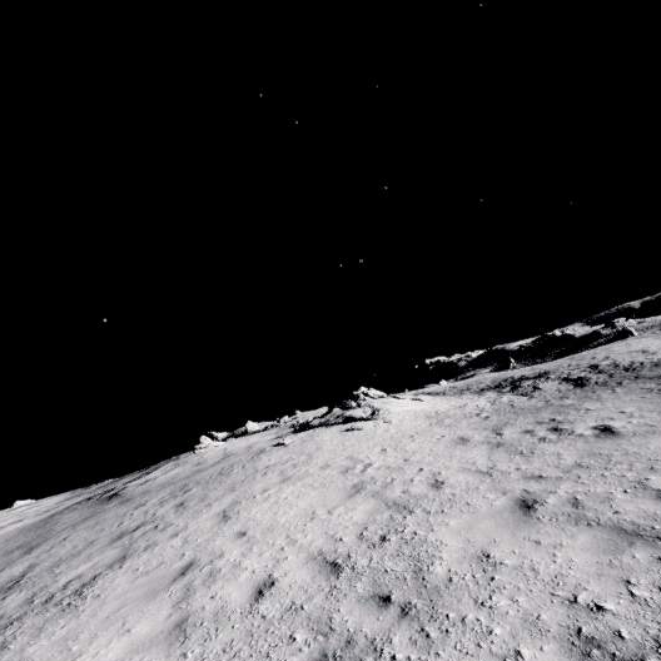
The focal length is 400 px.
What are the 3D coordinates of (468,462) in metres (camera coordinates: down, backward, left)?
(3.25, -9.38, -3.38)

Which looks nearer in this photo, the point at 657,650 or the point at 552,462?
the point at 657,650

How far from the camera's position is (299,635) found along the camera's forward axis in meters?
4.56

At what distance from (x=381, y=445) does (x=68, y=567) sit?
850 centimetres

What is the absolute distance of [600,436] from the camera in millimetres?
8512

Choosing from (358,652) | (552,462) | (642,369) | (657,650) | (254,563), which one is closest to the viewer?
(657,650)

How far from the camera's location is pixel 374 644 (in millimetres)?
4028

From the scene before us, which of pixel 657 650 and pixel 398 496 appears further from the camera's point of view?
pixel 398 496

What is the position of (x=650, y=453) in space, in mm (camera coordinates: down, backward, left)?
(2241, -6693, -5723)

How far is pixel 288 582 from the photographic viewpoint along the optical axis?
19.1 ft

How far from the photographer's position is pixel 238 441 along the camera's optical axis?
76.0 feet

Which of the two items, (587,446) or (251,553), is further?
(587,446)

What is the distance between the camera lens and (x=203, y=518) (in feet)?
31.9

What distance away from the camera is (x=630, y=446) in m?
7.35

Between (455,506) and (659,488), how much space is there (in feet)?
10.1

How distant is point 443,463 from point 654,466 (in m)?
4.48

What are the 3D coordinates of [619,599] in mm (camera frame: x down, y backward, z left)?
(2578, -3559, -2755)

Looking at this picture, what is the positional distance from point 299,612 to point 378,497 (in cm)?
368

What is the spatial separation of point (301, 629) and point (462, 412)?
1295 centimetres

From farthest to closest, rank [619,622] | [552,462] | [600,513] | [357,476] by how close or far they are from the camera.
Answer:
[357,476] > [552,462] > [600,513] > [619,622]

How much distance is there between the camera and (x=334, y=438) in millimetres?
15126

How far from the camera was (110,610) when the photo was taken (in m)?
6.41

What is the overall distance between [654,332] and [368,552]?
2825 centimetres
